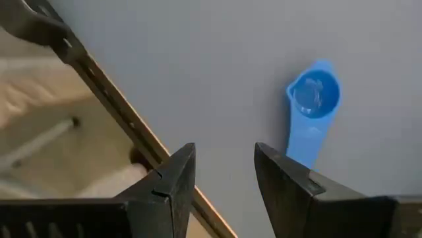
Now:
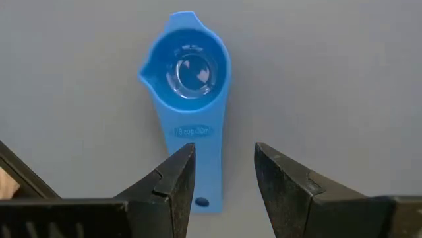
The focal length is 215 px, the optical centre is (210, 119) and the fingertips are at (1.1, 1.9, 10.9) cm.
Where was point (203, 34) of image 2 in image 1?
[332, 77]
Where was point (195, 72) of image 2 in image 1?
[311, 96]
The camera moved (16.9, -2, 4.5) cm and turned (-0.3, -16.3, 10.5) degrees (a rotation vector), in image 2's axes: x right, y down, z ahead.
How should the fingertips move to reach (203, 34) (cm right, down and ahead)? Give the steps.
In image 1: (332, 77)
Lens distortion: small
Without the rotation = (332, 77) rotated by (0.3, 16.3, -10.5) degrees = (418, 32)
Parallax in x = 418 - 203 = 215 px
Pixels from centre = 418 - 210 = 208 px
Depth = (focal length · move right - pixels from centre · move ahead) / parallax = (215 · 16.9 - 208 · 4.5) / 215 = (3633.5 - 936) / 215 = 2697.5 / 215 = 12.5 cm
Right of the camera = (x - centre x) · depth / focal length = (203 - 210) · 12.5 / 215 = -0.4 cm
Down from the camera = (y - centre y) · depth / focal length = (34 - 119) · 12.5 / 215 = -4.9 cm
Offset = (right, down, depth) - fingertips = (-0.4, -4.9, 12.5) - (1.1, 1.9, 10.9) = (-1.5, -6.8, 1.6) cm
Would closing now pinch that exact spot? no
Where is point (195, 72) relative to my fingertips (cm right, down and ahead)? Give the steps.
In image 1: (311, 96)
Lens distortion: small
Without the rotation = (311, 96) rotated by (0.3, 16.3, -10.5) degrees = (392, 62)
Parallax in x = 392 - 195 = 197 px
Pixels from centre = 392 - 210 = 182 px
Depth = (focal length · move right - pixels from centre · move ahead) / parallax = (215 · 16.9 - 182 · 4.5) / 197 = (3633.5 - 819) / 197 = 2814.5 / 197 = 14.3 cm
Right of the camera = (x - centre x) · depth / focal length = (195 - 210) · 14.3 / 215 = -1.0 cm
Down from the camera = (y - centre y) · depth / focal length = (72 - 119) · 14.3 / 215 = -3.1 cm
Offset = (right, down, depth) - fingertips = (-1.0, -3.1, 14.3) - (1.1, 1.9, 10.9) = (-2.1, -5.0, 3.4) cm
Would closing now pinch that exact spot? no
